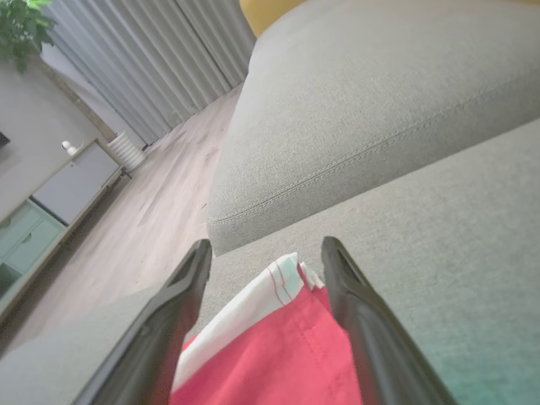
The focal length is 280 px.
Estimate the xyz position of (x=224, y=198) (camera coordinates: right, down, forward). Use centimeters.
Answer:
(-6.9, -0.5, 41.9)

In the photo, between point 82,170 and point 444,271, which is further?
point 82,170

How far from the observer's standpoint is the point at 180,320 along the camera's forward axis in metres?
0.075

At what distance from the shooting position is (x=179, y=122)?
141.23 inches

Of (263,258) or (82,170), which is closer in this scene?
(263,258)

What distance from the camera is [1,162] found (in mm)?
2099

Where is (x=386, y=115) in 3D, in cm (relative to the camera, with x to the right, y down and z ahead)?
(13.6, -10.1, 33.4)

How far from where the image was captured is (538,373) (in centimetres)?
8.5

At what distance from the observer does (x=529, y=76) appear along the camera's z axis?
0.923 ft

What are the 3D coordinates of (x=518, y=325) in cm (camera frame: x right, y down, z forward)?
(9.2, 4.6, 9.8)

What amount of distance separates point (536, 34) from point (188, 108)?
11.746ft

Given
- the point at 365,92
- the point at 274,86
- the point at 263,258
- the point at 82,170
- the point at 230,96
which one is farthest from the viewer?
the point at 230,96

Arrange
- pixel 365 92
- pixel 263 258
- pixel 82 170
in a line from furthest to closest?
pixel 82 170
pixel 365 92
pixel 263 258

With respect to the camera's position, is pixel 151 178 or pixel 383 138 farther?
pixel 151 178

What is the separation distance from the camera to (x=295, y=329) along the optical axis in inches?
5.22

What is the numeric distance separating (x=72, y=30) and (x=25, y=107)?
1177mm

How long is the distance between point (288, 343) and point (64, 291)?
6.308 ft

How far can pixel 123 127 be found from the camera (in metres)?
3.515

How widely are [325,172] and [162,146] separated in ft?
10.260

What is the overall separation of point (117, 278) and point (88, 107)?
2.343 m

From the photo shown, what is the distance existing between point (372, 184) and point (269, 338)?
248mm

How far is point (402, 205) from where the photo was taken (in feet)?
0.619

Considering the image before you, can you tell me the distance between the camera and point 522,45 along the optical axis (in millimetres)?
297
